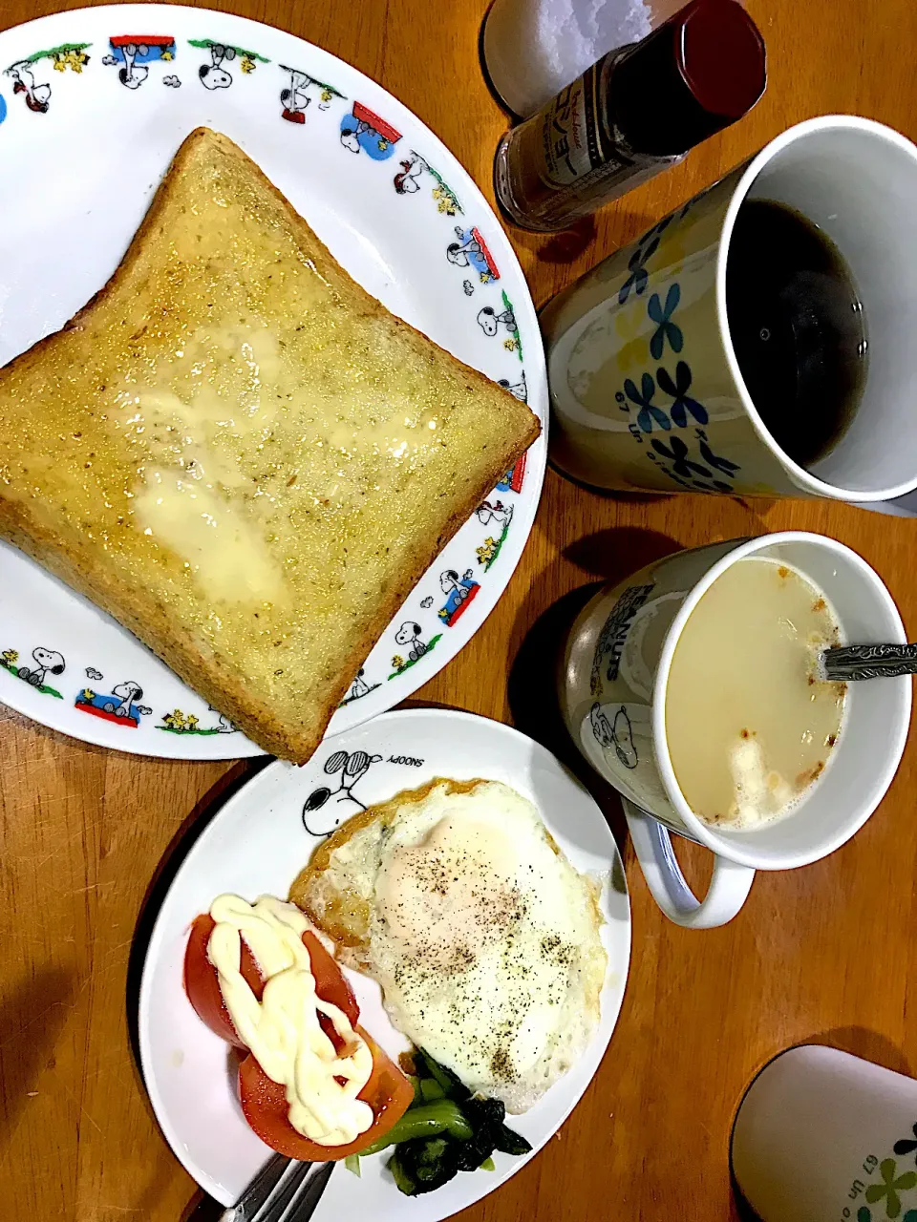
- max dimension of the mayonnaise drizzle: 7.7 cm
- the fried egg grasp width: 6.9 cm
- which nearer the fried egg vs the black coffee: the black coffee
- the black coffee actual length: 6.7 cm
